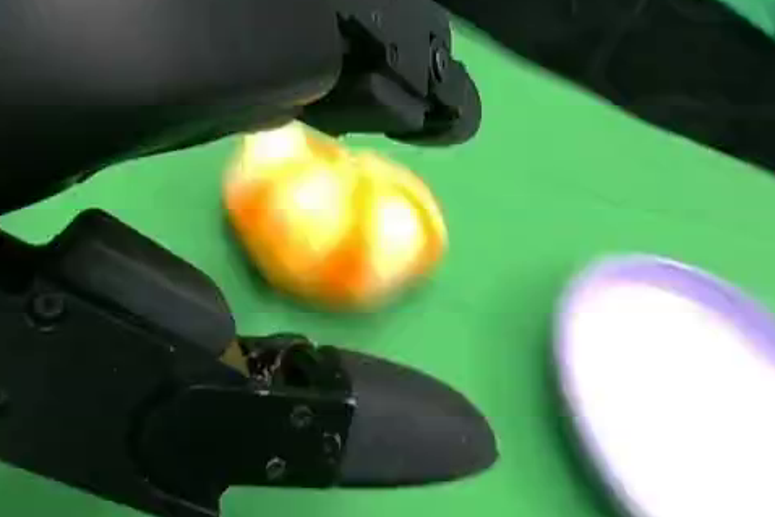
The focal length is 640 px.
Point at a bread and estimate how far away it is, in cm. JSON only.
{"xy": [331, 226], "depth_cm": 27.0}
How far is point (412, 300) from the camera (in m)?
0.313
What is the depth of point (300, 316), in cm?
28.1
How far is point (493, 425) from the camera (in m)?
0.276
